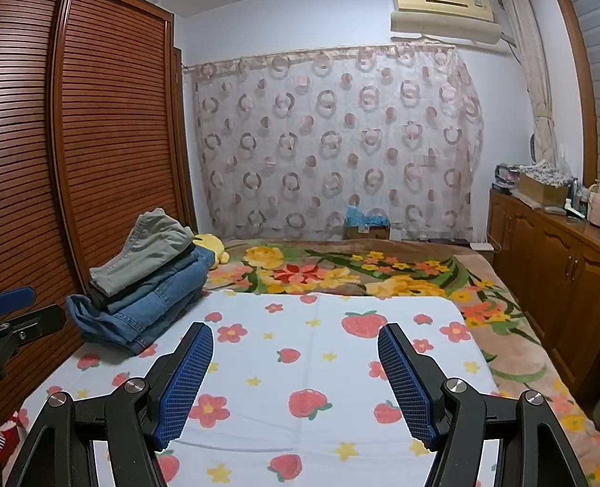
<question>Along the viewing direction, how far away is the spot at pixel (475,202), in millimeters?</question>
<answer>I'd estimate 2047 mm.</answer>
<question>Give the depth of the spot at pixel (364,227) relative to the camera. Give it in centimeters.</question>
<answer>Looks like 210.1 cm.</answer>
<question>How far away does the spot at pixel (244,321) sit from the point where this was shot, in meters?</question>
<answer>Looks like 0.496 m.</answer>
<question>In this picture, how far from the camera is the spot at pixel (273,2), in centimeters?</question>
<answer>Estimated at 186.7 cm.</answer>
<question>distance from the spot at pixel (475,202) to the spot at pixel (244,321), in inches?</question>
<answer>Roughly 85.1 in in a straight line.</answer>
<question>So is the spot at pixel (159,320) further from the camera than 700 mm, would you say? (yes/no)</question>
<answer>No</answer>
